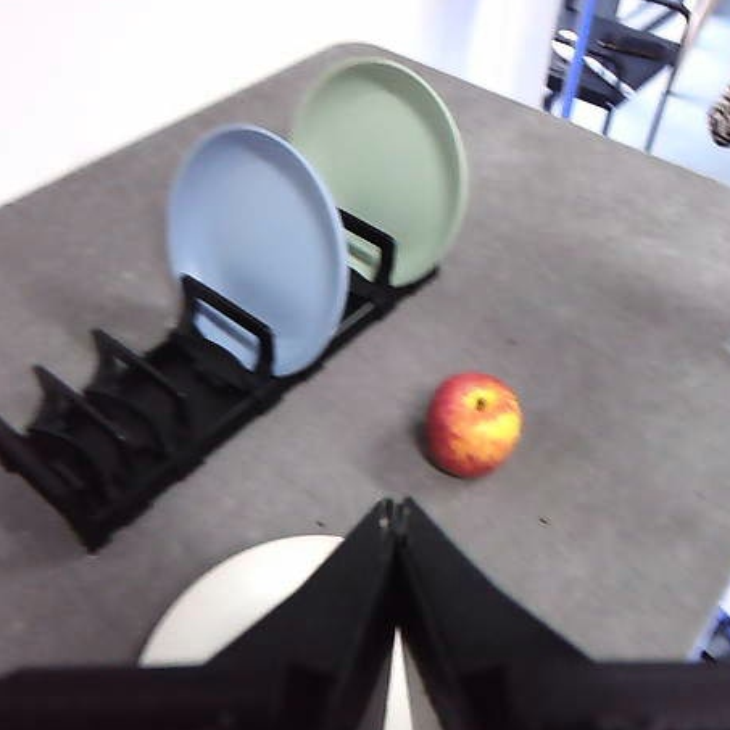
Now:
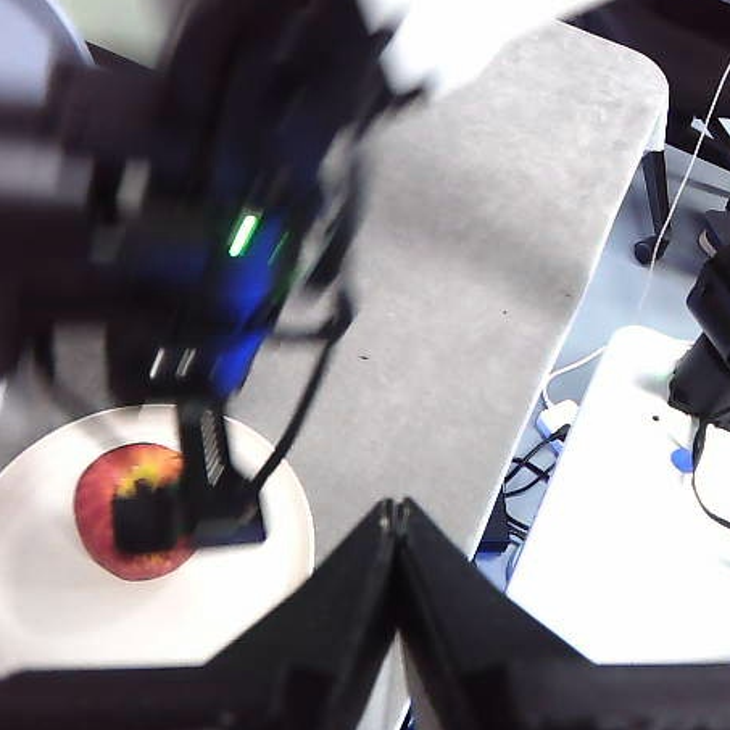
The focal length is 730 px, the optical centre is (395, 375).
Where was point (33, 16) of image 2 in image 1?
[295, 187]
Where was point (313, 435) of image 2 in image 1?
hidden
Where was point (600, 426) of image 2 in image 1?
out of view
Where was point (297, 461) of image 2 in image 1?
hidden
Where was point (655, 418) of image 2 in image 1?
out of view
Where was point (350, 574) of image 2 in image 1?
on the gripper
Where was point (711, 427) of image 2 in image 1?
out of view
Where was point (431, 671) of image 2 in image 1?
on the gripper
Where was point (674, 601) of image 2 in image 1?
out of view
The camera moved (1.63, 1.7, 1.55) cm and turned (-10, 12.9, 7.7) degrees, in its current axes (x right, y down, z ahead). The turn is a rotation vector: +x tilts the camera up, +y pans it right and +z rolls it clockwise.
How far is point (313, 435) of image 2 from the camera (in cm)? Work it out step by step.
Same point in image 1: hidden, so can't triangulate
Depth by eye ≈ 50.8 cm
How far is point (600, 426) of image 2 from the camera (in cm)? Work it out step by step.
Same point in image 1: out of view, so can't triangulate
Depth by eye ≈ 53.9 cm
